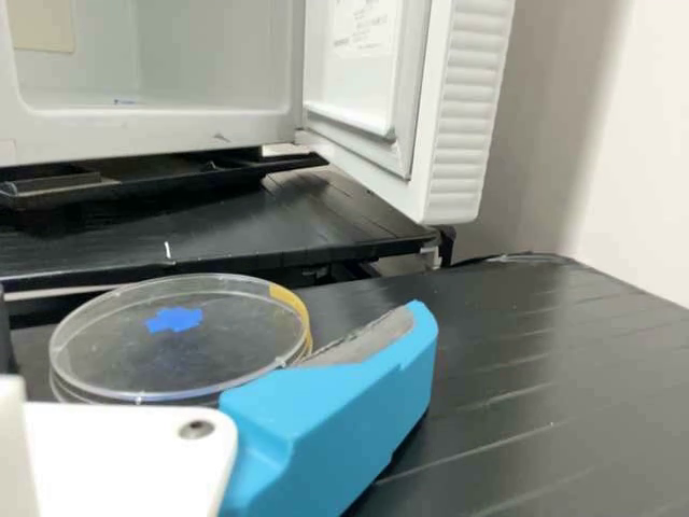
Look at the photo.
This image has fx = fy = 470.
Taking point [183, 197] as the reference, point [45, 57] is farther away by 0.17 m.
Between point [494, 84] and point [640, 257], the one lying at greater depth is point [640, 257].
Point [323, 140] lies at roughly 0.47 m from the camera.
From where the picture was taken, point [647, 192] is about 0.27 m away.
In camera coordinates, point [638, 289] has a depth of 0.27 m.
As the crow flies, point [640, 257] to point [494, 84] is 0.14 m.
